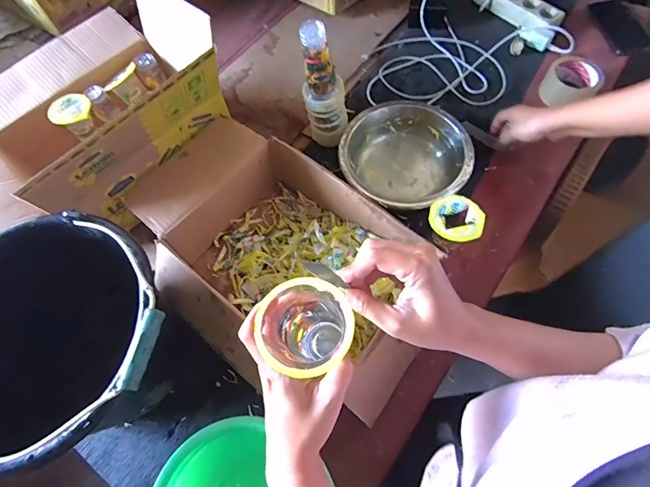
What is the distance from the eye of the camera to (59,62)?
70.8 cm

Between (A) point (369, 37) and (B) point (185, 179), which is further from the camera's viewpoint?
(A) point (369, 37)

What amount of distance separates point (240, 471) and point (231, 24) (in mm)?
943

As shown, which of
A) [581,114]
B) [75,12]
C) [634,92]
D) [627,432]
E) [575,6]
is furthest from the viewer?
[575,6]

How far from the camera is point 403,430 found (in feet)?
1.914

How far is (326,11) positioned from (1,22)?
2.664ft

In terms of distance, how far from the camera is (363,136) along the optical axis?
688 millimetres

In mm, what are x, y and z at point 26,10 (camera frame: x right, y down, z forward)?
(-690, -538, 857)

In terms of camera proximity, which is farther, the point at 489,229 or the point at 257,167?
the point at 489,229

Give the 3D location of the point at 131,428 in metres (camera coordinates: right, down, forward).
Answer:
(-0.293, 0.280, 0.569)

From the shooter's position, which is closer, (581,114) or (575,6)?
(581,114)

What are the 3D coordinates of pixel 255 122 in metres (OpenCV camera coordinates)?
(-0.147, -0.255, 0.799)

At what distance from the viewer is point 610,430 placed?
9.50 inches

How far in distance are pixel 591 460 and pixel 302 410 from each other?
7.20 inches

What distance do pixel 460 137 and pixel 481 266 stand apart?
0.761ft

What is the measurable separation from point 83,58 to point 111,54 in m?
0.053

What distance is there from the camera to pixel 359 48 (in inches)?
34.41

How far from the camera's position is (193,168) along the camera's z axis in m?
0.616

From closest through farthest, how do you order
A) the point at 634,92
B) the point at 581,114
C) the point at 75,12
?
the point at 634,92 → the point at 581,114 → the point at 75,12

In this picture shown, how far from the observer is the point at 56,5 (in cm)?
82.2

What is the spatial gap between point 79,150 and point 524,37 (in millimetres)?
911

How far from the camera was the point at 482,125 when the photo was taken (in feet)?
2.660

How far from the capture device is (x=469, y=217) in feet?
1.881
